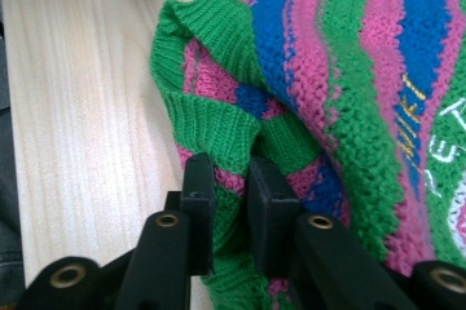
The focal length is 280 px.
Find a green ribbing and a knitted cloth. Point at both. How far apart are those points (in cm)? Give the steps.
Green ribbing: pixel (364, 153), depth ≈ 6.9 cm
Knitted cloth: pixel (321, 84), depth ≈ 7.4 cm
Gap in the image plane ≈ 2.0 cm
Depth gap = 7.4 − 6.9 = 0.5 cm
Total distance = √(gap in the image plane² + depth gap²) = √(2.0² + 0.5²) = 2.1 cm
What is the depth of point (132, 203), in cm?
12.4
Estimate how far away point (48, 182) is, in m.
0.131
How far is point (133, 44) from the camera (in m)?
0.155
